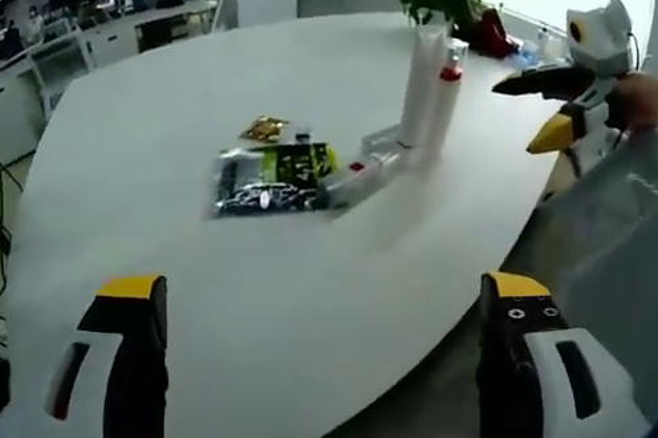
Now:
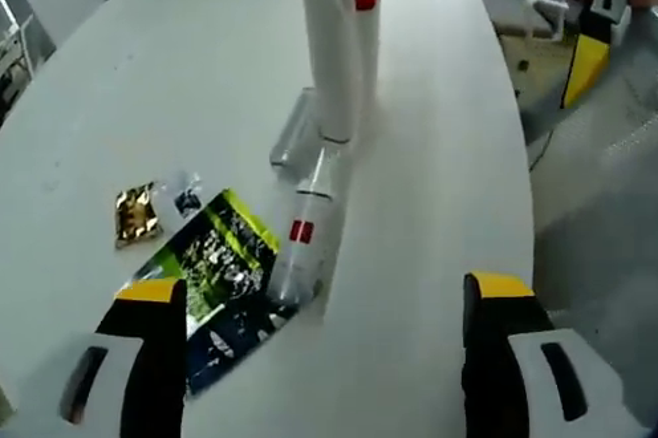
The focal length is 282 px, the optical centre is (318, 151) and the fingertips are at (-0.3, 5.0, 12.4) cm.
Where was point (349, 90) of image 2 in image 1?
[420, 117]
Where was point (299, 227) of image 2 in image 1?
[356, 165]
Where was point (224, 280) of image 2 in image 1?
[296, 176]
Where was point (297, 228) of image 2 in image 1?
[354, 165]
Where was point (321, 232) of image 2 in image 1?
[366, 176]
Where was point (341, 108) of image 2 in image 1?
[411, 124]
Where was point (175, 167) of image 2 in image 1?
[303, 121]
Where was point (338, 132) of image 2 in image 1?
[406, 139]
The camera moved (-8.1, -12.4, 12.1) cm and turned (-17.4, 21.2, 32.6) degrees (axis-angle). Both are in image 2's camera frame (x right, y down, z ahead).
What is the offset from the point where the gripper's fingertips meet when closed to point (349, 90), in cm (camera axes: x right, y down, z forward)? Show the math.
Same point in image 1: (420, 117)
Lens distortion: small
Corrected for the turn = (420, 117) rotated by (17.4, -21.2, -32.6) degrees = (260, 7)
Parallax in x = 260 - 349 = -89 px
Pixels from centre = 260 - 318 = -58 px
Depth = (focal length * move right - pixels from centre * move ahead) / parallax = (282 * (-8.1) - (-58) * 12.1) / (-89) = (-2284.2 - (-701.8)) / (-89) = -1582.4 / (-89) = 17.8 cm
Right of the camera = (x - centre x) * depth / focal length = (349 - 318) * 17.8 / 282 = 2.0 cm
Down from the camera = (y - centre y) * depth / focal length = (90 - 151) * 17.8 / 282 = -3.9 cm
From the fingertips = (right, down, depth) - fingertips = (2.0, -3.9, 17.8) - (-0.3, 5.0, 12.4) = (2.3, -8.9, 5.4) cm
If I closed now, would that point be between the fingertips? no
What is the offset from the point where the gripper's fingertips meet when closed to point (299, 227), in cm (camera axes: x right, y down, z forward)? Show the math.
Same point in image 1: (356, 165)
Lens distortion: small
Corrected for the turn = (356, 165) rotated by (17.4, -21.2, -32.6) degrees = (231, 87)
Parallax in y = 87 - 227 = -140 px
Pixels from centre = 87 - 151 = -64 px
Depth = (focal length * move down - pixels from centre * move ahead) / parallax = (282 * (-12.4) - (-64) * 12.1) / (-140) = (-3496.8 - (-774.4)) / (-140) = -2722.4 / (-140) = 19.4 cm
Right of the camera ≈ -1.4 cm
Down from the camera ≈ 5.4 cm
From the fingertips = (right, down, depth) - fingertips = (-1.4, 5.4, 19.4) - (-0.3, 5.0, 12.4) = (-1.1, 0.4, 7.0) cm
If I closed now, would that point be between the fingertips? no
